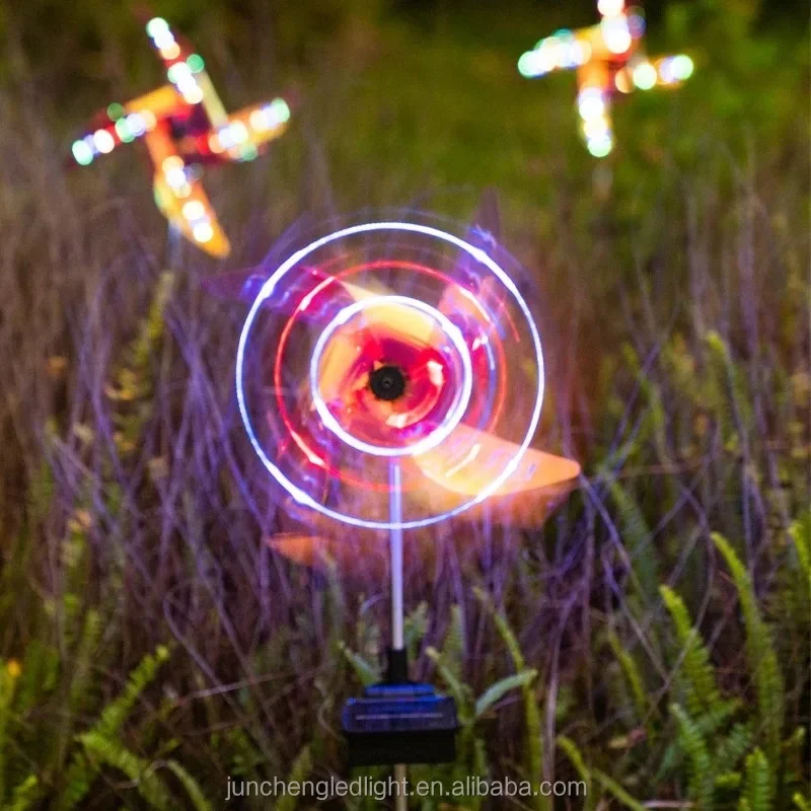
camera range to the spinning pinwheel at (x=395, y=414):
1.21 meters
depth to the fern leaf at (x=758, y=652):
1.40 meters
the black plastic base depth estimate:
1.22 meters
